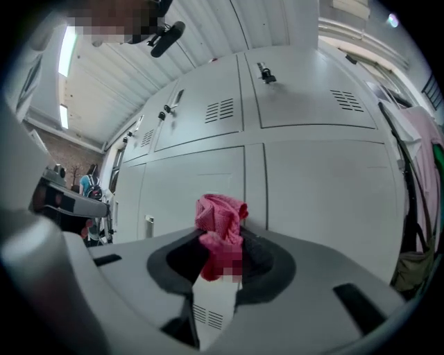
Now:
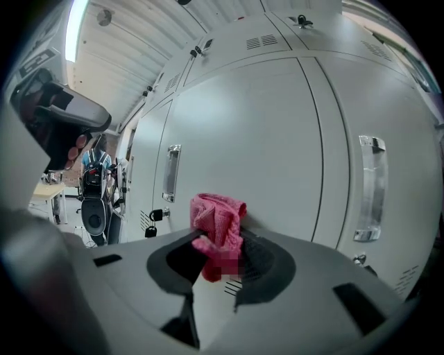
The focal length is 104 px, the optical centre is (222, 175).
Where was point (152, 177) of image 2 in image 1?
[134, 232]
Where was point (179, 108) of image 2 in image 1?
[150, 179]
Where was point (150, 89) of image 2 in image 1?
[130, 134]
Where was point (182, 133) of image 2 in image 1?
[153, 208]
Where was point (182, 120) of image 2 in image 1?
[153, 194]
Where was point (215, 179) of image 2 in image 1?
hidden
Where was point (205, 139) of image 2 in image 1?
[168, 222]
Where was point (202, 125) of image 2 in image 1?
[166, 209]
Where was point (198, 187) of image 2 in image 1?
hidden
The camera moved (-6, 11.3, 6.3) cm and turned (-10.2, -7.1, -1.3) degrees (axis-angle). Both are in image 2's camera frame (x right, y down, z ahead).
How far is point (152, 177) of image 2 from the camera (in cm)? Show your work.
Match in image 1: (134, 232)
Lens distortion: too large to triangulate
Depth by eye ≈ 22.6 cm
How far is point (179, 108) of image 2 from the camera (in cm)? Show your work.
Match in image 1: (150, 179)
Lens distortion: too large to triangulate
Depth by eye ≈ 20.4 cm
